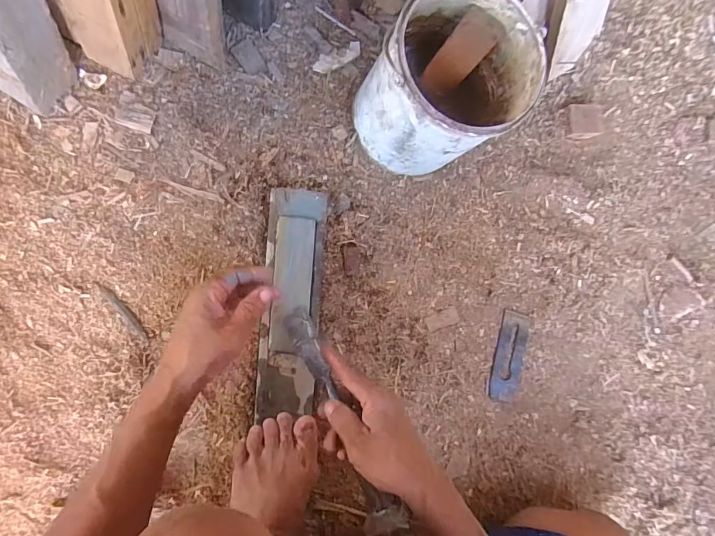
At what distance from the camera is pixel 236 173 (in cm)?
58.7

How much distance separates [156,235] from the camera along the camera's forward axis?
1.836 feet

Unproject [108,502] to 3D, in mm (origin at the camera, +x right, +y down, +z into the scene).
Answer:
(-215, 202, 345)

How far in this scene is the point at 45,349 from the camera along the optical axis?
0.53m

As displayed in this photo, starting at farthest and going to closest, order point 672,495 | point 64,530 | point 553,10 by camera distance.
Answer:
point 672,495 > point 553,10 > point 64,530

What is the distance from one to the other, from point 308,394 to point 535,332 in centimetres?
36.5

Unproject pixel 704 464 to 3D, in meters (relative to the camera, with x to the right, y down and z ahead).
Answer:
(0.545, 0.312, 0.733)

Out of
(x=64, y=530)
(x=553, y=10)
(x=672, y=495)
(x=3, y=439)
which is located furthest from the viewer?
(x=672, y=495)

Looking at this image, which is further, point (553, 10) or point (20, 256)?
point (553, 10)

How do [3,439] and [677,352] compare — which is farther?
[677,352]

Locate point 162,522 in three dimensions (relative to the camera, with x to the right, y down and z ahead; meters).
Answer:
(-0.102, 0.132, 0.211)

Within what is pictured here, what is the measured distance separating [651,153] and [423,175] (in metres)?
0.41

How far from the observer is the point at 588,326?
2.348ft

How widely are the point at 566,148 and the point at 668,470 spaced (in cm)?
53.3

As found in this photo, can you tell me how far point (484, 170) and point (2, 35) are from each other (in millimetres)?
639

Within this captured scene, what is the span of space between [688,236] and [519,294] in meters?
0.33

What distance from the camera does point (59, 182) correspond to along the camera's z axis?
0.53m

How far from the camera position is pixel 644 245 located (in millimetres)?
750

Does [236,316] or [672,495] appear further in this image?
[672,495]

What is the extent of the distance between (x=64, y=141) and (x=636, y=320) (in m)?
0.90

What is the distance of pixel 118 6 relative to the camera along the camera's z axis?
0.46 metres

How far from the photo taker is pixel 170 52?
0.59 metres

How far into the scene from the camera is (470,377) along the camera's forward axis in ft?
2.15
